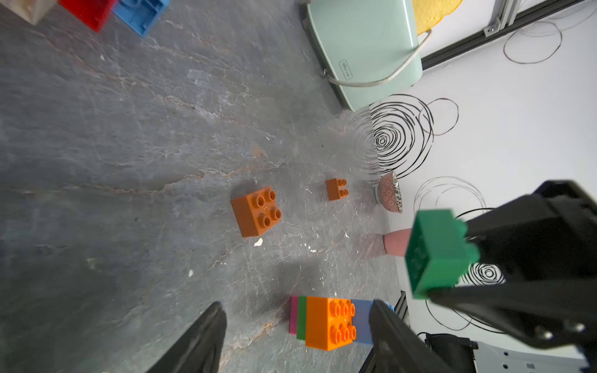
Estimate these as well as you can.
Which side of the fingers is the green brick at (440,255) on, and how far over?
1) left 0.076 m 2) right 0.076 m
2)
Is the green brick at (440,255) still farther away than 0.0085 m along the line the tool tip is pointing?
1) Yes 2) No
1)
